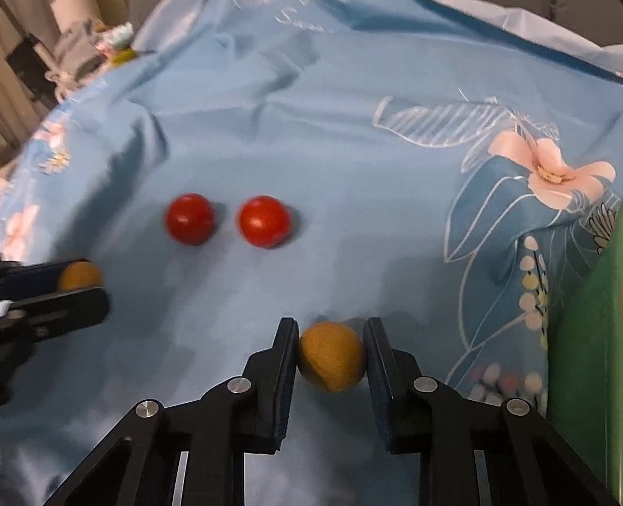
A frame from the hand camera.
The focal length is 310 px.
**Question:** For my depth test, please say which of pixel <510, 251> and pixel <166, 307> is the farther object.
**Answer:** pixel <166, 307>

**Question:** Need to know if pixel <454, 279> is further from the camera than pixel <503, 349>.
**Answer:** Yes.

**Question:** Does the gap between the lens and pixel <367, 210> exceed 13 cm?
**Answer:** Yes.

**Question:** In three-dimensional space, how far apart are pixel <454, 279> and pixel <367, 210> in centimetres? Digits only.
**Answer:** 6.4

